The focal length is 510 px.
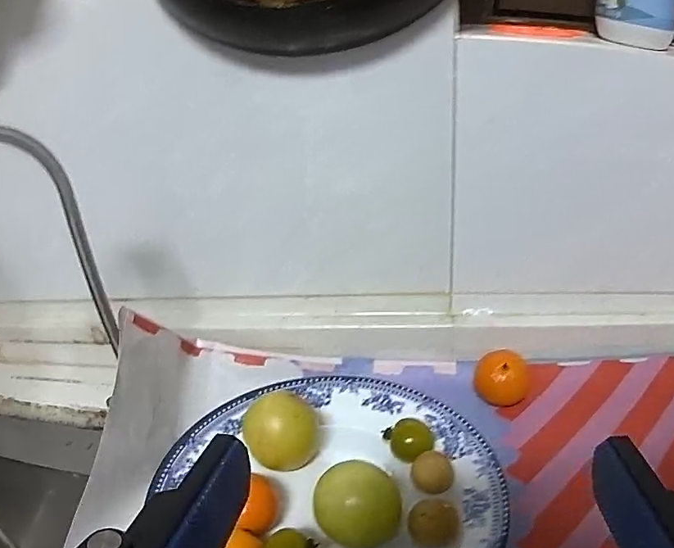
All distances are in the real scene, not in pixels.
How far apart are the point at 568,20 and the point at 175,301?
0.383 m

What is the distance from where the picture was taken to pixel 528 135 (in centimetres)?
30.4

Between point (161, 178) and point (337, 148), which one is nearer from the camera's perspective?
point (337, 148)

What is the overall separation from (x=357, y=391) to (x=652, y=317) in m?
0.241

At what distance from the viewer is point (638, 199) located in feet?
1.016

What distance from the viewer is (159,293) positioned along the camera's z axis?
16.01 inches

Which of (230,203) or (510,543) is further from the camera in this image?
(230,203)

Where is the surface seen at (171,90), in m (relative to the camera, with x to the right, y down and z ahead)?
(-0.118, -0.127, 0.322)

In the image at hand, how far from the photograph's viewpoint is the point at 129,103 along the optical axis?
330 millimetres

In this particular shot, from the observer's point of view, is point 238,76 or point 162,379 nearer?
point 238,76

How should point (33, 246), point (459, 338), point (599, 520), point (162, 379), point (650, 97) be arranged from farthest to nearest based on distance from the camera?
point (33, 246)
point (459, 338)
point (162, 379)
point (650, 97)
point (599, 520)

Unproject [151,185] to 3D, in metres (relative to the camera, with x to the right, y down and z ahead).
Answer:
(-0.142, -0.067, 0.360)

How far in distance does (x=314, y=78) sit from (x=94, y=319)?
28.4 centimetres

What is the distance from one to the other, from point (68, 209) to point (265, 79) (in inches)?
5.81

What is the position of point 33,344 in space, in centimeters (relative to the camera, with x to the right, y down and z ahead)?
(-31.0, 6.4, 44.1)

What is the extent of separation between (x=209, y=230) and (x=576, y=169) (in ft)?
0.876

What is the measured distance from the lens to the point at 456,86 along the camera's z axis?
29.6 centimetres

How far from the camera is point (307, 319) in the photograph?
38.7 cm

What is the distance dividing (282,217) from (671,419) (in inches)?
12.68

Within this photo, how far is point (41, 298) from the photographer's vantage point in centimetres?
43.0

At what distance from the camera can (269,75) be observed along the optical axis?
1.017 feet

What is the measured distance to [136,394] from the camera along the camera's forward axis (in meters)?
0.311

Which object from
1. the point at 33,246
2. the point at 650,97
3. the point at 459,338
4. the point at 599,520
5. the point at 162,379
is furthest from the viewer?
the point at 33,246
